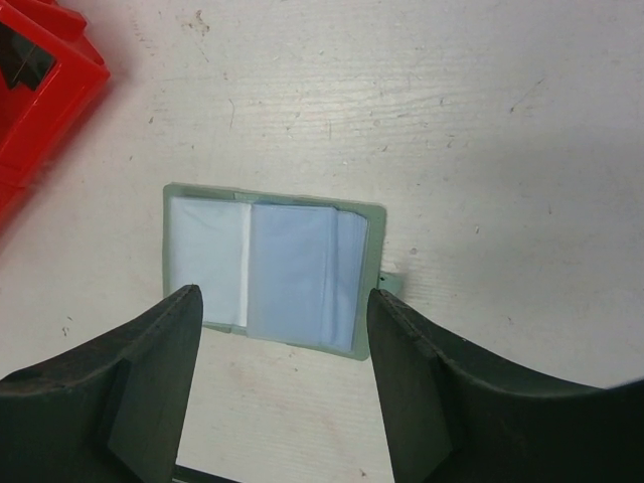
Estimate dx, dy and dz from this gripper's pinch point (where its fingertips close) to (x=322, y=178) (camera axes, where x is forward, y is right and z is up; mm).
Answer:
(132, 14, 58)

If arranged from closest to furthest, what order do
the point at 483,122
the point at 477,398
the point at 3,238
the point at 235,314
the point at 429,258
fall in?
the point at 477,398 → the point at 483,122 → the point at 429,258 → the point at 235,314 → the point at 3,238

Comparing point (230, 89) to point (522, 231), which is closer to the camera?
point (522, 231)

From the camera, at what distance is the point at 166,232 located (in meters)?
0.322

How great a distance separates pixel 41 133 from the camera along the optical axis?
0.295 metres

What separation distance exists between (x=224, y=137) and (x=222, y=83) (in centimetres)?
3.5

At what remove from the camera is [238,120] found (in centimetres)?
28.8

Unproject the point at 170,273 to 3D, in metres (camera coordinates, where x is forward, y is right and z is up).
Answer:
(0.328, -0.116, -0.024)

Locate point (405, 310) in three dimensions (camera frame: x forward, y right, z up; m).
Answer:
(0.118, 0.022, -0.018)

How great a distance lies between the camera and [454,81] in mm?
248

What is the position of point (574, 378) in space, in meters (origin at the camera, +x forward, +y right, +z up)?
(0.265, 0.148, -0.081)

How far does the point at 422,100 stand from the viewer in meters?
0.255

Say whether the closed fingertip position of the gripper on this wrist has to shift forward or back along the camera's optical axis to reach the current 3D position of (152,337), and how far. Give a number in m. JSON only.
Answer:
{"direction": "back", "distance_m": 0.055}

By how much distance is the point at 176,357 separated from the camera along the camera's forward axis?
112mm

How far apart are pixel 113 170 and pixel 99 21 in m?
0.106

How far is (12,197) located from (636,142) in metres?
0.413

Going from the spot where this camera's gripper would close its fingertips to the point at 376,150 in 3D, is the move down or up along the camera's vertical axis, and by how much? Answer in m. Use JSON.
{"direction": "up", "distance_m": 0.073}

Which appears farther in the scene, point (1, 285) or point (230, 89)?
point (1, 285)

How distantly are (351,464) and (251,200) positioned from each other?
0.205m

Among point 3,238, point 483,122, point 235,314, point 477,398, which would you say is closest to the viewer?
point 477,398

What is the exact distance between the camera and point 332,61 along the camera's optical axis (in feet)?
0.865

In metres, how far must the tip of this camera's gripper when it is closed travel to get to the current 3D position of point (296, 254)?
0.147

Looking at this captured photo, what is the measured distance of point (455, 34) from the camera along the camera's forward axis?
0.243 m

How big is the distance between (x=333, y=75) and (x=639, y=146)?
0.546 feet

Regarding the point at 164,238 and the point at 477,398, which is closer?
the point at 477,398

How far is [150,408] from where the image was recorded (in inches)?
3.58

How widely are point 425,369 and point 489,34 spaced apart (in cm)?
21.6
